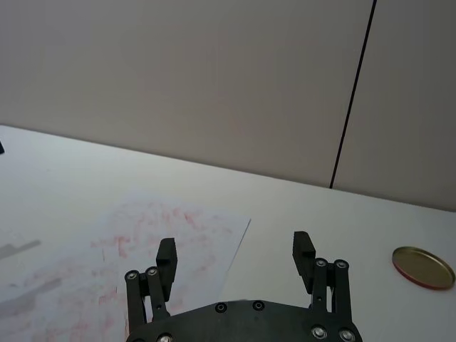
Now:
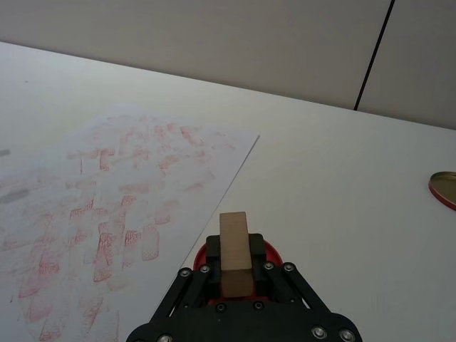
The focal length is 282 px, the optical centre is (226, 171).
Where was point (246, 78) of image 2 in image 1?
[237, 162]
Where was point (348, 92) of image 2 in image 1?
[324, 174]
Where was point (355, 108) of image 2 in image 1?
[331, 186]
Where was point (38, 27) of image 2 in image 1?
[58, 118]
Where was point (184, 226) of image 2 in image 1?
[193, 307]
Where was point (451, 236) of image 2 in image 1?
[411, 306]
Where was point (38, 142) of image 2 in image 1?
[64, 231]
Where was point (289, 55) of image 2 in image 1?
[273, 145]
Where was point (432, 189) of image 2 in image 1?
[394, 264]
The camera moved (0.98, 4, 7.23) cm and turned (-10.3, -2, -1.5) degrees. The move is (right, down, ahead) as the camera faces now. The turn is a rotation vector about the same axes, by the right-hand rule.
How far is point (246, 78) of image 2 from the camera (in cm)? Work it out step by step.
Match in image 1: (237, 162)
Lens distortion: small
Without the rotation = (237, 162) rotated by (10.3, 2, 1.5) degrees = (248, 111)
Parallax in y = 111 - 78 = 33 px
Pixels from centre = 111 - 171 = -60 px
Depth = (focal length × move down - pixels from centre × move ahead) / parallax = (282 × 4 - (-60) × 7.23) / 33 = (1128 - (-433.8)) / 33 = 1561.8 / 33 = 47.3 cm
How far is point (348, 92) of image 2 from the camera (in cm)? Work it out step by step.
Match in image 1: (324, 174)
Lens distortion: small
Without the rotation = (324, 174) rotated by (10.3, 2, 1.5) degrees = (337, 125)
Parallax in y = 125 - 92 = 33 px
Pixels from centre = 125 - 171 = -46 px
Depth = (focal length × move down - pixels from centre × move ahead) / parallax = (282 × 4 - (-46) × 7.23) / 33 = (1128 - (-332.58)) / 33 = 1460.58 / 33 = 44.3 cm
